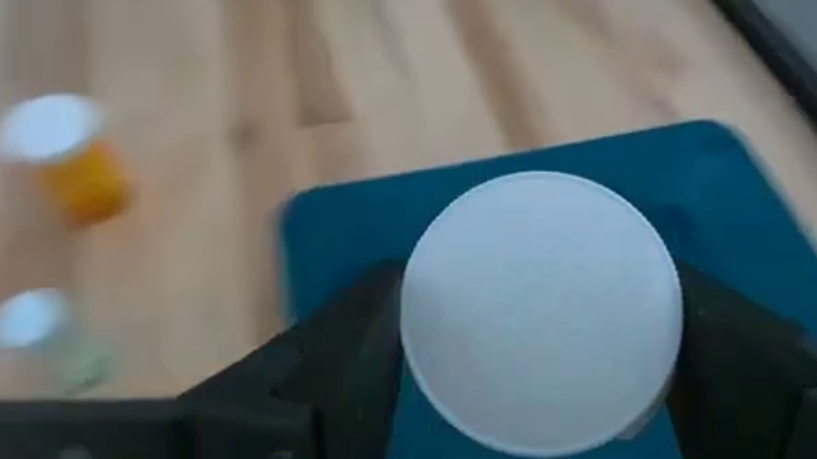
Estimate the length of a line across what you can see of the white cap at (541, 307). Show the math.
True size: about 4.4 cm
Opposite edges: (541, 174), (541, 456)
Apparent size = 456 - 174 = 282 px
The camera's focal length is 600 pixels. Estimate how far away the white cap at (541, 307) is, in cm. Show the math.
Depth = focal length * true size / apparent size = 600 * 4.4 / 282 = 9.4 cm
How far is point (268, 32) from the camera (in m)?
0.455
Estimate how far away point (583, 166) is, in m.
0.344
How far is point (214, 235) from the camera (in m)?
0.349
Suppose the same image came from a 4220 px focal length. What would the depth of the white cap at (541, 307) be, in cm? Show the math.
Depth = focal length * true size / apparent size = 4220 * 4.4 / 282 = 65.8 cm
